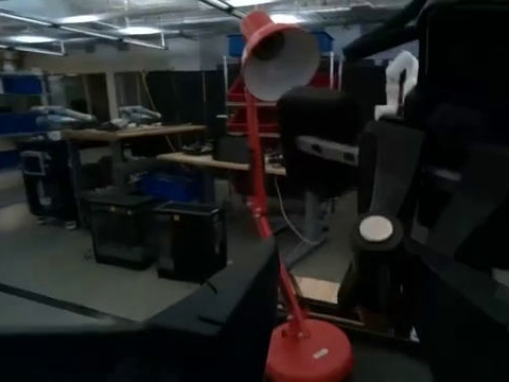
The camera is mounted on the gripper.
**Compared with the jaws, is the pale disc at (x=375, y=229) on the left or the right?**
I'd say right.

